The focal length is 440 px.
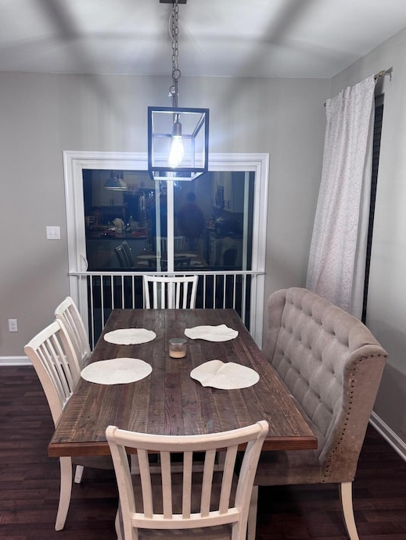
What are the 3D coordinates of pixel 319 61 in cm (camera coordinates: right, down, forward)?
(88, -158, 344)

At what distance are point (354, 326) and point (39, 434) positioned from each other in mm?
2117

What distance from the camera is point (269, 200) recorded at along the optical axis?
403 cm

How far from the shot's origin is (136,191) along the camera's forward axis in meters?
4.01

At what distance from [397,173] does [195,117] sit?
1.65 meters

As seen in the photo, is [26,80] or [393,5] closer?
[393,5]

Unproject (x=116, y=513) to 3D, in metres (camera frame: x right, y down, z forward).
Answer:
(-0.43, 1.20, 2.11)

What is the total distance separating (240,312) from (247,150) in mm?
1526

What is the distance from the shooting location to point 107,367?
208 centimetres

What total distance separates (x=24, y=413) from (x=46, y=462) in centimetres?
69

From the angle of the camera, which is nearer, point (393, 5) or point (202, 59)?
point (393, 5)

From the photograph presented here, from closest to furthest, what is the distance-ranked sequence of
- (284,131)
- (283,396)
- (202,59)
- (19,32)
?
(283,396), (19,32), (202,59), (284,131)

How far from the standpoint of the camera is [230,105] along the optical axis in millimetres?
3904

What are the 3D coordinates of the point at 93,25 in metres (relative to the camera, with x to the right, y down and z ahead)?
(-0.66, -1.48, 2.71)

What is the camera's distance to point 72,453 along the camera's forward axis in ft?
4.65

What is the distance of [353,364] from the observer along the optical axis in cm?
174

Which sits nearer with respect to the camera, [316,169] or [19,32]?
[19,32]

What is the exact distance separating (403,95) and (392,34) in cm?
43

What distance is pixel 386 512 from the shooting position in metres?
2.16

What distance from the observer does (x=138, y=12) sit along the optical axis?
99.8 inches

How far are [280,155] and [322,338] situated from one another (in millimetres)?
2332

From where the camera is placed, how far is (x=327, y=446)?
6.04 feet

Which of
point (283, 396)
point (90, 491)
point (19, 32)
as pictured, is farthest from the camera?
point (19, 32)
